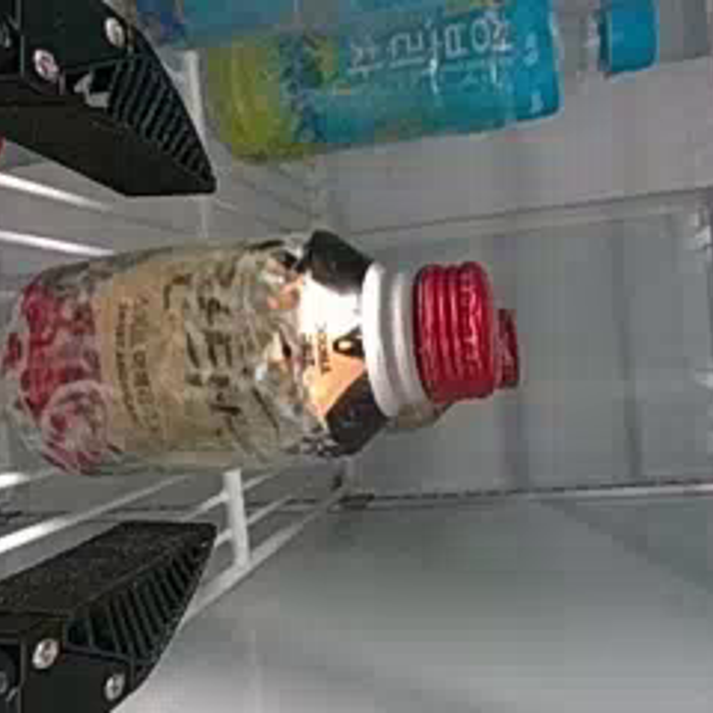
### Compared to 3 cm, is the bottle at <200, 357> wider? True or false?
true

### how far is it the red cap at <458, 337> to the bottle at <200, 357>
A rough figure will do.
They're about 6 cm apart.

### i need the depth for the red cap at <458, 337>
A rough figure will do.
Somewhere near 17 cm.

